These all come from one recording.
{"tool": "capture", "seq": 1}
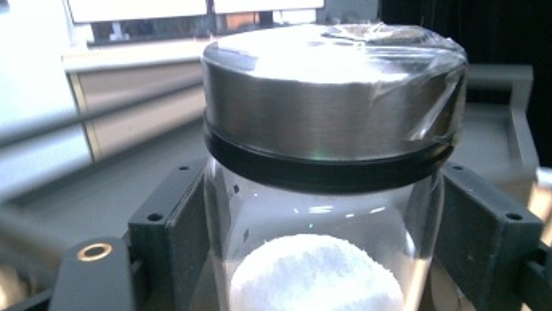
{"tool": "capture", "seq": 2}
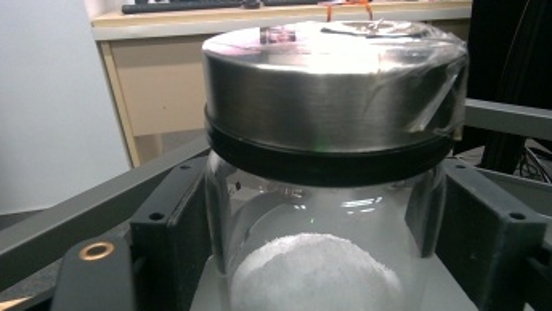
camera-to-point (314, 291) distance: 7.7 cm
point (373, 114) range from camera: 6.0 cm
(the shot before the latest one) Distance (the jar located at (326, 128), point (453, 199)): 4.8 cm
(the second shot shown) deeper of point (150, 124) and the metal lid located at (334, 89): point (150, 124)
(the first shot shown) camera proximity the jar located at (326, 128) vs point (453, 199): the jar located at (326, 128)
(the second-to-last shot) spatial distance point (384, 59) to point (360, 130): 1.4 cm
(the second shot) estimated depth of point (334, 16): 131.7 cm
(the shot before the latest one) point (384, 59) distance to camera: 6.4 cm
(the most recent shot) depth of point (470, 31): 121.4 cm
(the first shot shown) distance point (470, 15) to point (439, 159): 152.1 cm
